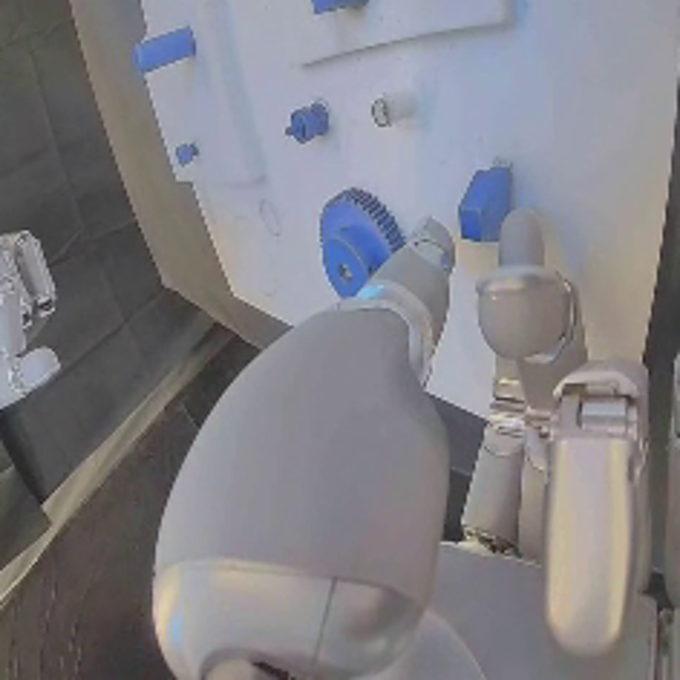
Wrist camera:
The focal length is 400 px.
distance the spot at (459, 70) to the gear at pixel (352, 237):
8.8 cm
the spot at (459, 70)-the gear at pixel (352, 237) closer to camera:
The spot at (459, 70)
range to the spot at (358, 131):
17.7 cm
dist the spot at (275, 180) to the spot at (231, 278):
17.6 cm
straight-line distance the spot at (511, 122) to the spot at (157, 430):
133.6 cm
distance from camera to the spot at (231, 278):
41.3 cm
